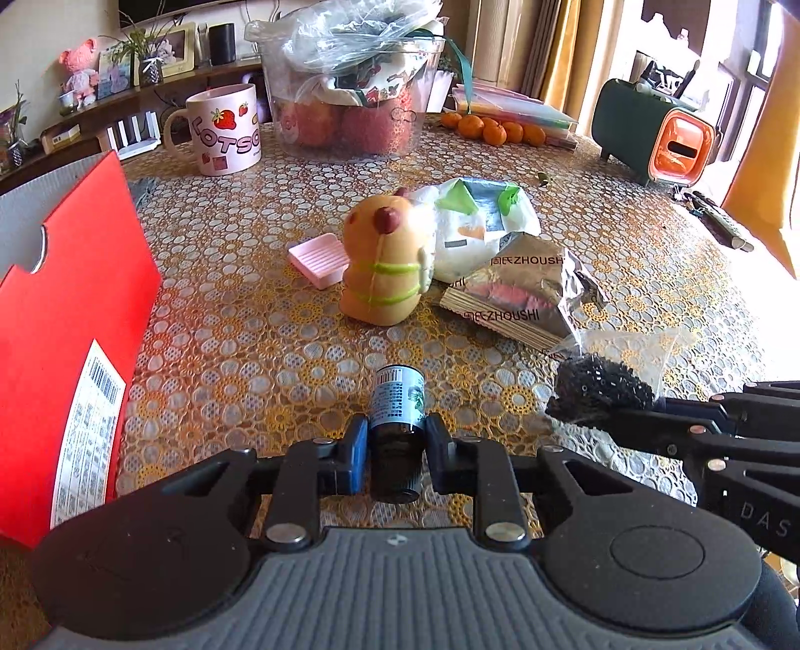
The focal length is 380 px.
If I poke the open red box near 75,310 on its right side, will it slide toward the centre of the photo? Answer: no
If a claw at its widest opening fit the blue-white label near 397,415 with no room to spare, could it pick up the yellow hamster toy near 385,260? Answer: no
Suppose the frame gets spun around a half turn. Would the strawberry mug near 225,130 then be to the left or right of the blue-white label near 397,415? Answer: right
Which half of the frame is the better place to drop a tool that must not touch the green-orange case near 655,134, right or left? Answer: left
